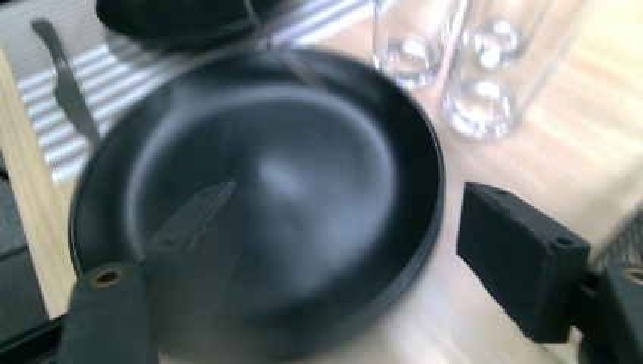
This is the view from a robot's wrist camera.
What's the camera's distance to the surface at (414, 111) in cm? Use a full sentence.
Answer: The surface at (414, 111) lies at roughly 20.6 cm from the camera.
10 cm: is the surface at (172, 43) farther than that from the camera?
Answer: Yes.
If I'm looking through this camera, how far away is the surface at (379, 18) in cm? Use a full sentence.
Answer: The distance between the lens and the surface at (379, 18) is 23.9 cm.
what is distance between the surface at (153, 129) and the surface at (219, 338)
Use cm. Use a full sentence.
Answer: Measured point to point, the surface at (153, 129) and the surface at (219, 338) are 14.8 cm apart.
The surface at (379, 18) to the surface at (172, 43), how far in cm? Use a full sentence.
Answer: In the real scene, the surface at (379, 18) and the surface at (172, 43) are separated by 17.8 cm, point to point.
